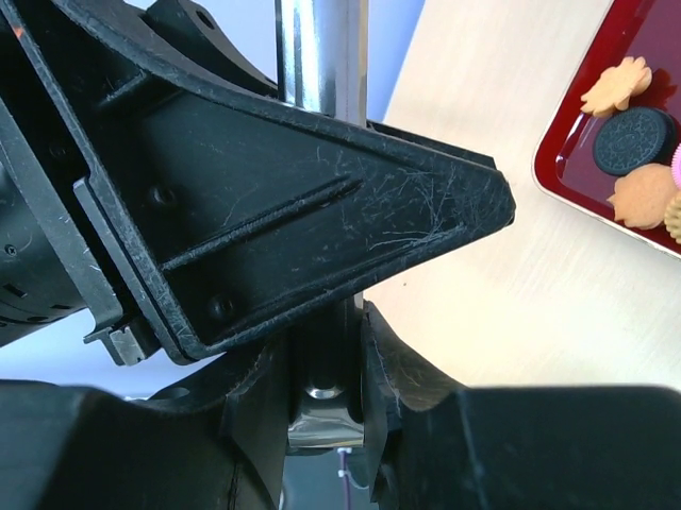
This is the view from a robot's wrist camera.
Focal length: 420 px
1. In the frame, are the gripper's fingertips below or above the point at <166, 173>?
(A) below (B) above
(A)
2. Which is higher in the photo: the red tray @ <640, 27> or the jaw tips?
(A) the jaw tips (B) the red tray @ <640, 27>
(B)
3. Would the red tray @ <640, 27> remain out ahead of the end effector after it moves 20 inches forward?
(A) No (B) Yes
(A)
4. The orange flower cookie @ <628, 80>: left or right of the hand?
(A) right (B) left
(A)
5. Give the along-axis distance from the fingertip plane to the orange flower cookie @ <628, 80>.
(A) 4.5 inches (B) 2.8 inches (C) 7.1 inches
(C)
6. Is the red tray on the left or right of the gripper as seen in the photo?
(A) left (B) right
(B)
